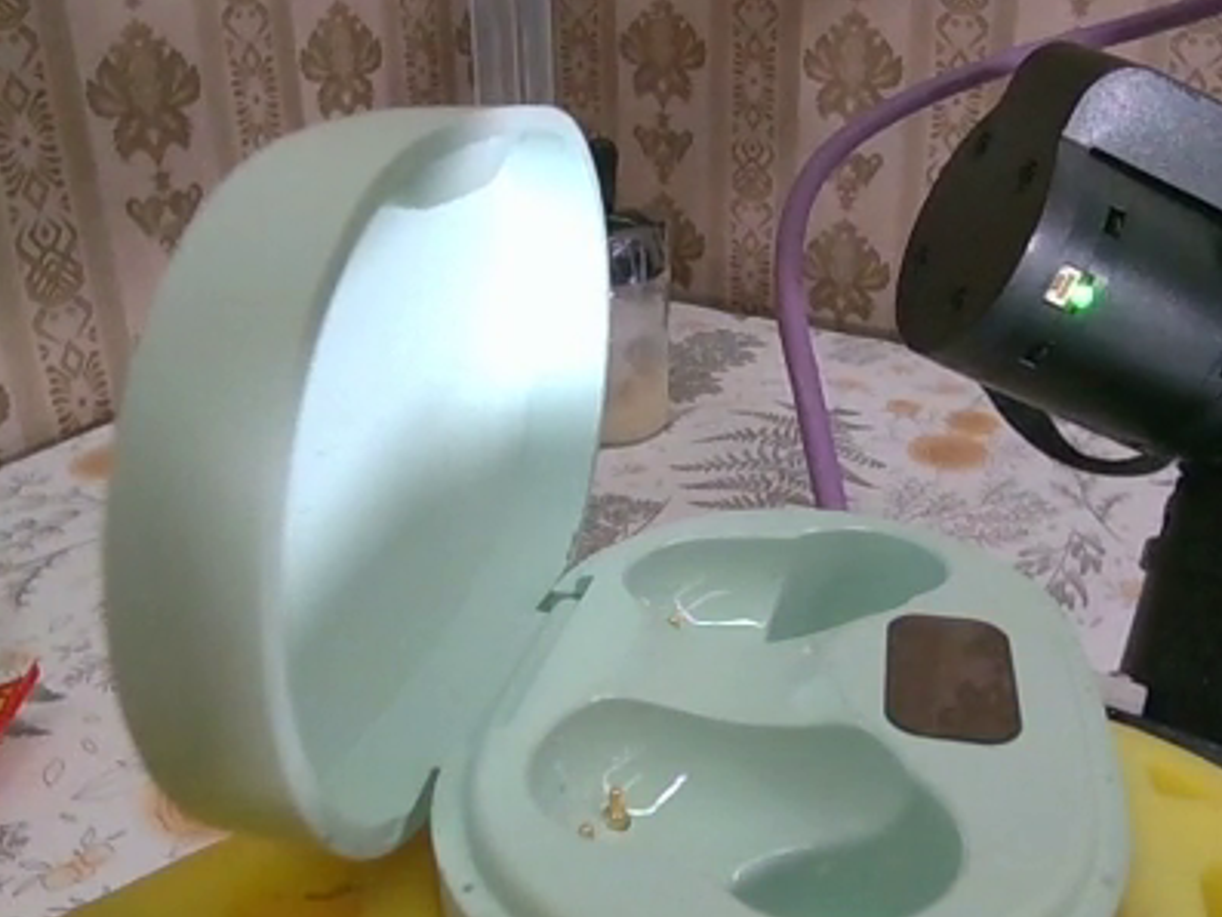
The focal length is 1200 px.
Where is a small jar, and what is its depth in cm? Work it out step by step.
Location: (641, 278)
Edge pixels: (634, 442), (644, 218)
Size in pixels = sqrt((644 - 634)^2 + (442 - 218)^2) = 224 px
Real size ≈ 11.6 cm
Distance = focal length * real size / size in pixels = 1200 * 11.6 / 224 = 62.1 cm
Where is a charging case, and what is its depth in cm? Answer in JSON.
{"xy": [764, 780], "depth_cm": 6.9}
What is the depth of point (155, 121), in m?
0.635
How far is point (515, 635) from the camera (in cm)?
8.2
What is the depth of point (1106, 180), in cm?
22.0
